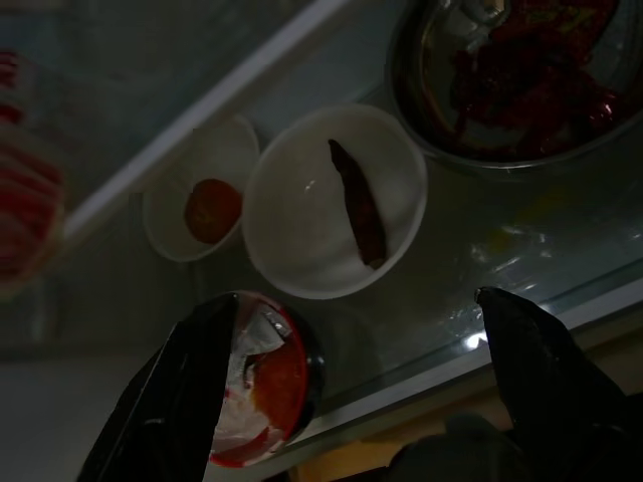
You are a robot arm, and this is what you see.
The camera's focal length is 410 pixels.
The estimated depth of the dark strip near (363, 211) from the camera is 0.32 metres.
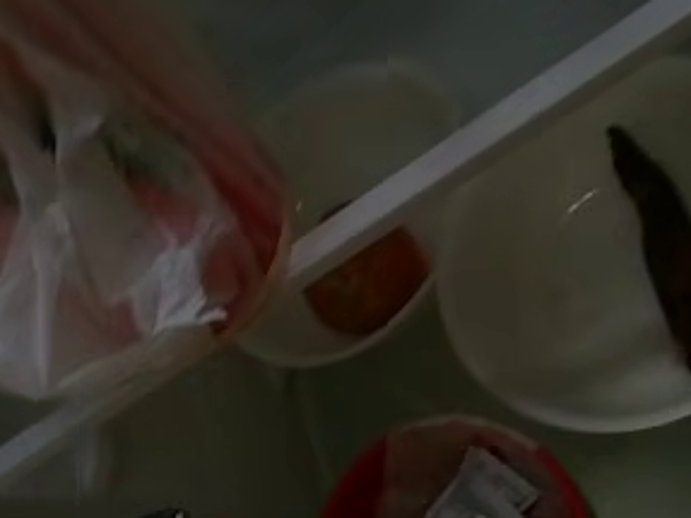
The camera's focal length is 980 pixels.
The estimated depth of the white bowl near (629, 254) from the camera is 0.42 metres.
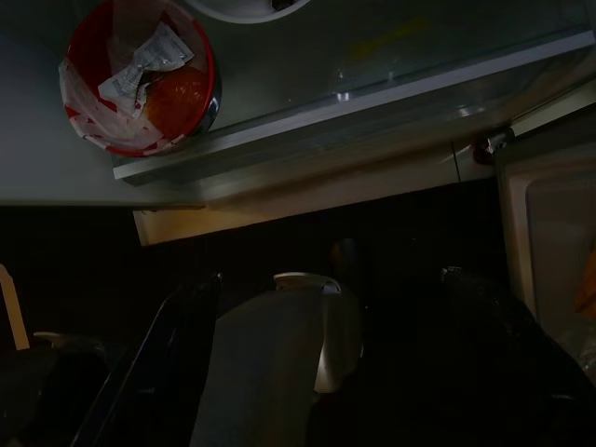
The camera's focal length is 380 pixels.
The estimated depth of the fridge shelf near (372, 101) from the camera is 0.33 metres.
